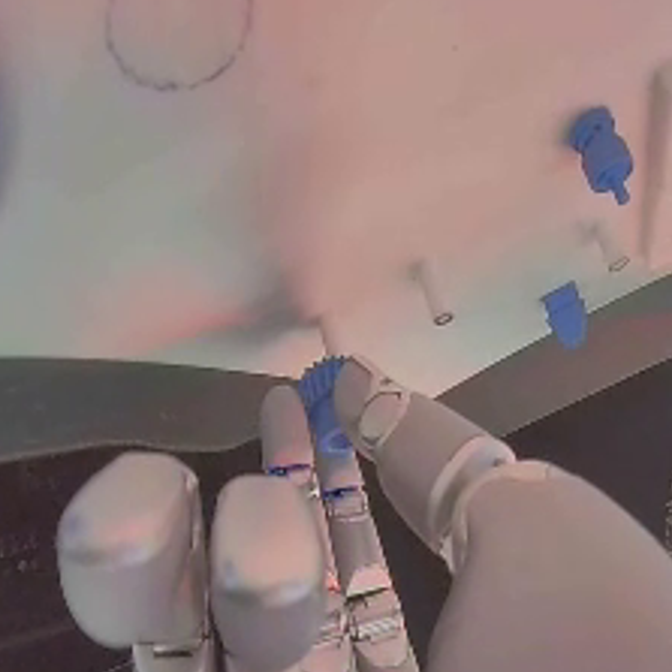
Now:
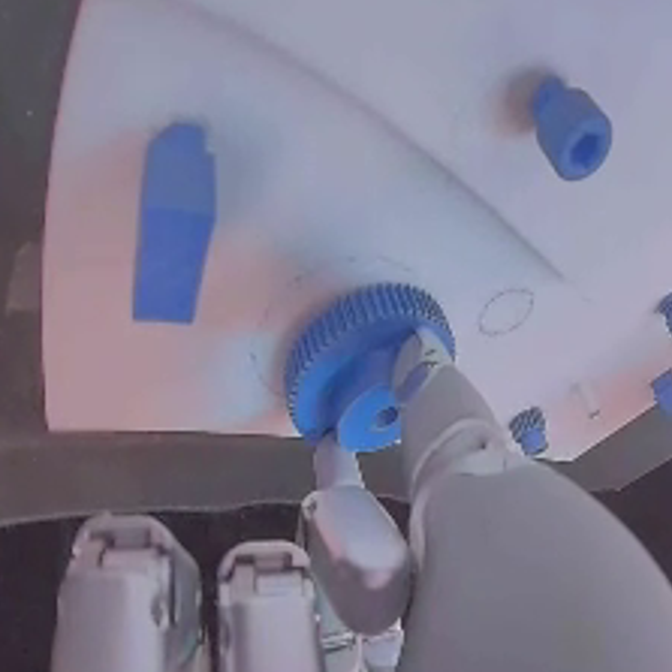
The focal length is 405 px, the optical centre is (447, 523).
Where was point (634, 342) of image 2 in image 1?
[518, 192]
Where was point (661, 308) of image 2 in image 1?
[575, 137]
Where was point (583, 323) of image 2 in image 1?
[411, 109]
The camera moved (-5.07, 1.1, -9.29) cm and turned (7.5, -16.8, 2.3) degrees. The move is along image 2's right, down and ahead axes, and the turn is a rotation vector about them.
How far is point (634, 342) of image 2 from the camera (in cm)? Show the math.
Match in image 1: (518, 192)
Lens distortion: too large to triangulate
Depth ≈ 20.7 cm
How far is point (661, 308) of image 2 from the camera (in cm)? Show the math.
Match in image 1: (575, 137)
Lens distortion: too large to triangulate
Depth ≈ 18.1 cm
